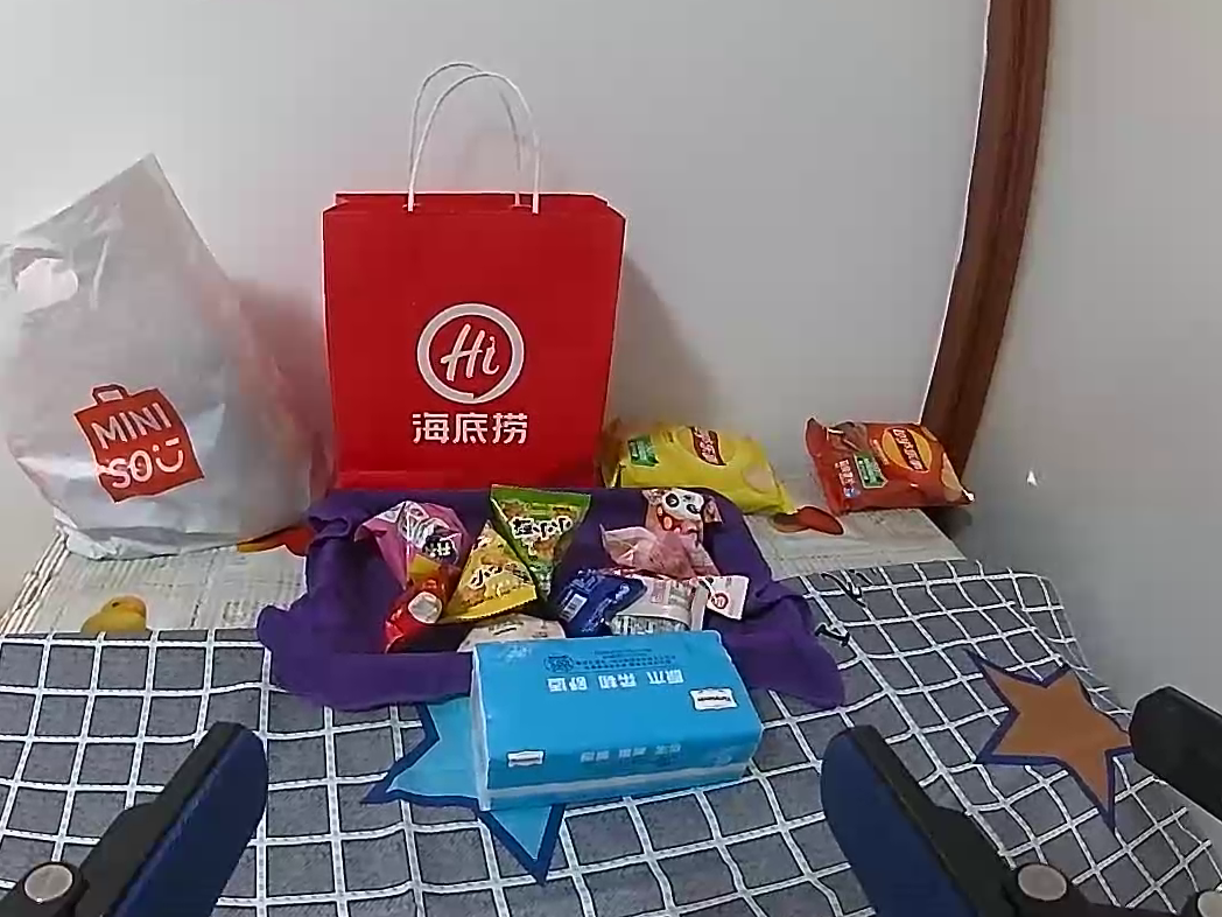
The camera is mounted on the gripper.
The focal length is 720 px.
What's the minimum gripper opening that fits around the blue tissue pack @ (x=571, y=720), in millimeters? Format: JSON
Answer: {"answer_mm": 94}
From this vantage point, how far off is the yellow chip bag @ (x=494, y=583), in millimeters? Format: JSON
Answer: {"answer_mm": 465}
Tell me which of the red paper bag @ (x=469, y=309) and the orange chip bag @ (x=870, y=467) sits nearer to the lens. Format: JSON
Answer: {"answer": "red paper bag"}
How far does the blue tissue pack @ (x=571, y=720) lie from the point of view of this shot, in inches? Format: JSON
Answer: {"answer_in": 14.7}
